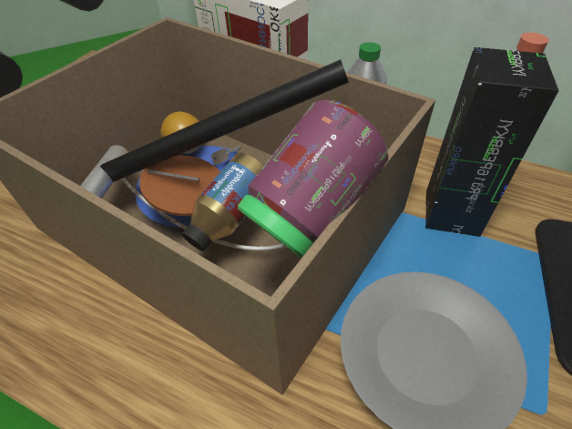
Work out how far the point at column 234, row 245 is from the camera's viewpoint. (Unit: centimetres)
48.5
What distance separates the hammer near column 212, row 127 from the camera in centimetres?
45.2
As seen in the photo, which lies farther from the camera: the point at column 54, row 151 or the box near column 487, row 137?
point at column 54, row 151
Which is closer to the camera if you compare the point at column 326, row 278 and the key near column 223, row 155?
point at column 326, row 278
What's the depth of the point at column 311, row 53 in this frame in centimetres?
93.3
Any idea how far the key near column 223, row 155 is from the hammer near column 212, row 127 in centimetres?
15.3
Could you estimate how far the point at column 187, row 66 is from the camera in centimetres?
61.6
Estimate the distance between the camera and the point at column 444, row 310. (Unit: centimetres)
43.5
